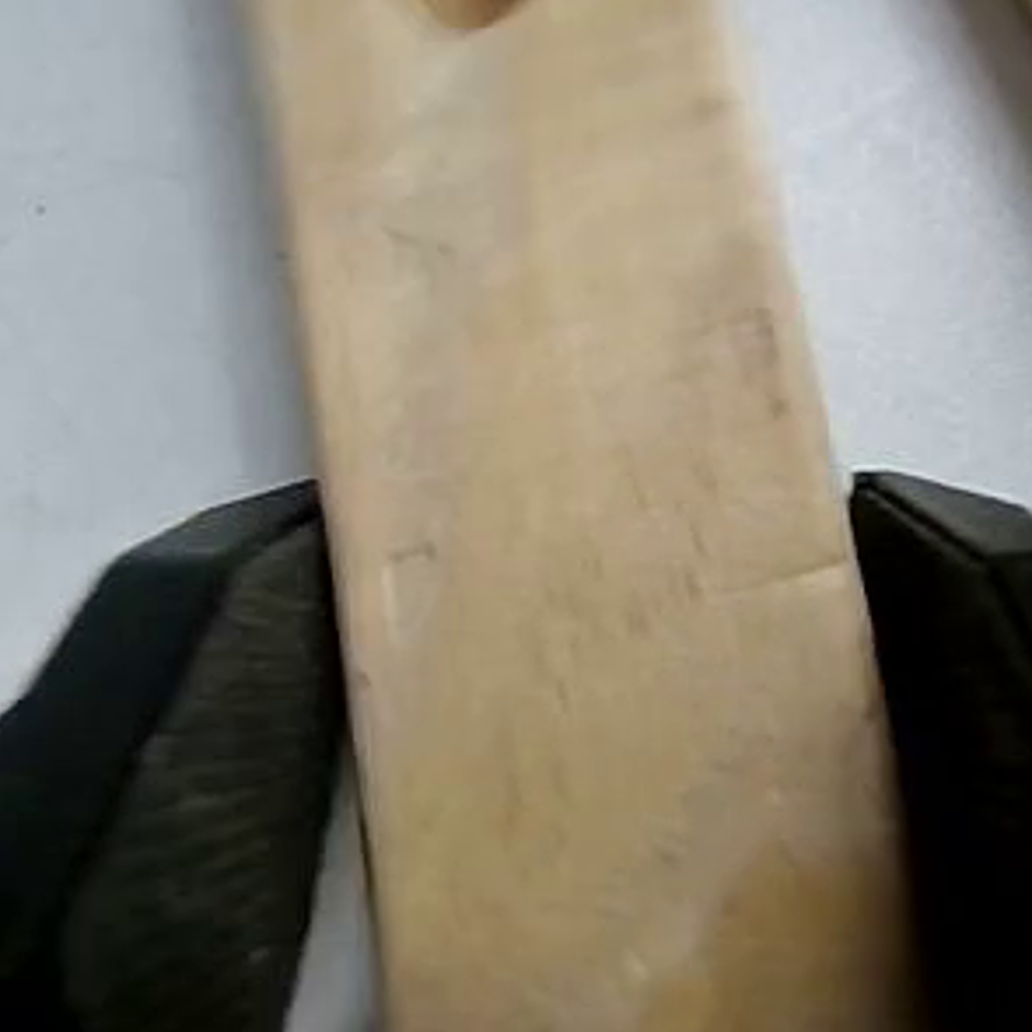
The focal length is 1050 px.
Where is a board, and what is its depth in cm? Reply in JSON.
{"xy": [638, 890], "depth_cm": 7.2}
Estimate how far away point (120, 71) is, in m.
0.111
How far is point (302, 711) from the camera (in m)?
0.078
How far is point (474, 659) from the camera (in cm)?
7.6
